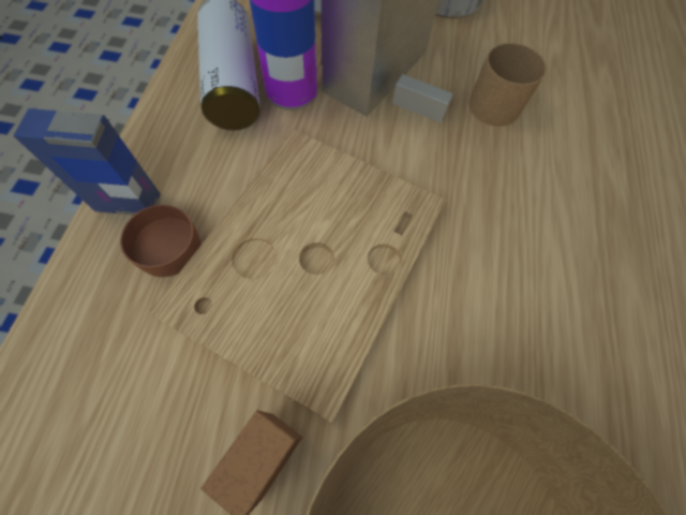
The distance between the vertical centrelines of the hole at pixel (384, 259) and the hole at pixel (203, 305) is 14.8 centimetres.
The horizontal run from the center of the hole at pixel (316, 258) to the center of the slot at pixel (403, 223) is 8.2 centimetres.
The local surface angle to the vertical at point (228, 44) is 75 deg.
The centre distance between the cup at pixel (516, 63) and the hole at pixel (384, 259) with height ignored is 22.5 centimetres.
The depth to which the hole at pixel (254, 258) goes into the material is 0.3 centimetres.
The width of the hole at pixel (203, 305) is 1.4 centimetres.
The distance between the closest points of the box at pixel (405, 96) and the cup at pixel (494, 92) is 2.6 centimetres.
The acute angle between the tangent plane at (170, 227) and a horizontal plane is 0 deg.
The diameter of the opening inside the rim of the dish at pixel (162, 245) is 5.4 centimetres.
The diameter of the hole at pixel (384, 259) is 2.8 centimetres.
